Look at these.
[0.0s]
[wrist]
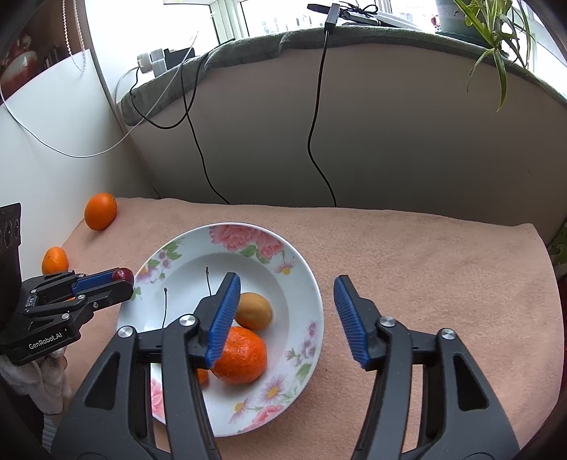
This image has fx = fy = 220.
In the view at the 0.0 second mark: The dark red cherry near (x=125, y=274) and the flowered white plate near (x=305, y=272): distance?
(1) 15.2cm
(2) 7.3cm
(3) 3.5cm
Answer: (1) 15.2cm
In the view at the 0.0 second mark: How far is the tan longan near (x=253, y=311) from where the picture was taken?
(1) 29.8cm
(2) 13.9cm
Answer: (2) 13.9cm
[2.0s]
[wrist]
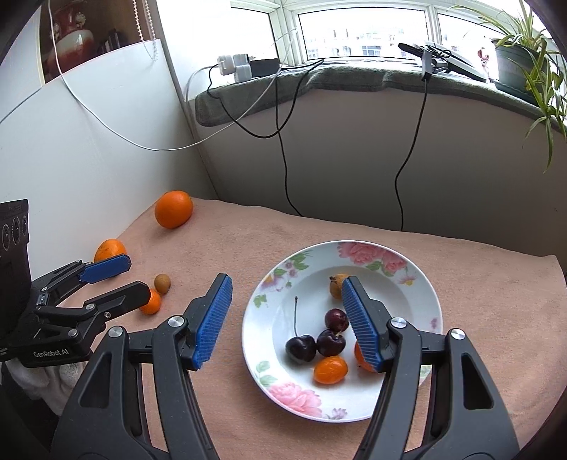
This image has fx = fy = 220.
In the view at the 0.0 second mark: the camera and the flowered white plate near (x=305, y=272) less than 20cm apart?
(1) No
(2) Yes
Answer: (2) Yes
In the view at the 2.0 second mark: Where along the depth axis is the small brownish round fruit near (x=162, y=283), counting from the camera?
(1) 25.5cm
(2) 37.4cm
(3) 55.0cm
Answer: (1) 25.5cm
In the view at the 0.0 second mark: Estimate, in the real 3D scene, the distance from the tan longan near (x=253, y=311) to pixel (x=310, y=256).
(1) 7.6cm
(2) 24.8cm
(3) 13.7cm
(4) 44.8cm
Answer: (1) 7.6cm
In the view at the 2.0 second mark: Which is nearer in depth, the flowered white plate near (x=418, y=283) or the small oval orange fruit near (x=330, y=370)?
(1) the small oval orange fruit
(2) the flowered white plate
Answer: (1) the small oval orange fruit
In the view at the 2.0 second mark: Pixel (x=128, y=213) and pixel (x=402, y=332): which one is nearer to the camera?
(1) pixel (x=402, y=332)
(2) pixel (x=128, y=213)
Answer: (1) pixel (x=402, y=332)
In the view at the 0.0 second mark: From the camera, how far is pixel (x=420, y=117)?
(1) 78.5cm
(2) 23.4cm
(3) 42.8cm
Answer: (2) 23.4cm
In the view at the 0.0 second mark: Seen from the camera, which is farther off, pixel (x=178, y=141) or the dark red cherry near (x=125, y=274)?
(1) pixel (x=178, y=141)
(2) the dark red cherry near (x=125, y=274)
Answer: (1) pixel (x=178, y=141)
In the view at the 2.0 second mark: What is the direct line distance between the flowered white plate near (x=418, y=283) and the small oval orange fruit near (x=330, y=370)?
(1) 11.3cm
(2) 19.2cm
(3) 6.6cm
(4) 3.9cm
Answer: (1) 11.3cm
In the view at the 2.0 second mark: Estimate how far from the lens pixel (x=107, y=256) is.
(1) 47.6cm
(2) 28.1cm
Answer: (2) 28.1cm
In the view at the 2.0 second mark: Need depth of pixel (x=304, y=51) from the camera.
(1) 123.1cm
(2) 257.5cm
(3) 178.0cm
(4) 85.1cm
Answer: (4) 85.1cm
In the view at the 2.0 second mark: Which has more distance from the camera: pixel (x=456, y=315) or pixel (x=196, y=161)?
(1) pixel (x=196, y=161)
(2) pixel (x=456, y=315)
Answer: (1) pixel (x=196, y=161)
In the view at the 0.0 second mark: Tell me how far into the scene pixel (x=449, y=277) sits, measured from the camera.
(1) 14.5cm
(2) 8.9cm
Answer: (1) 14.5cm
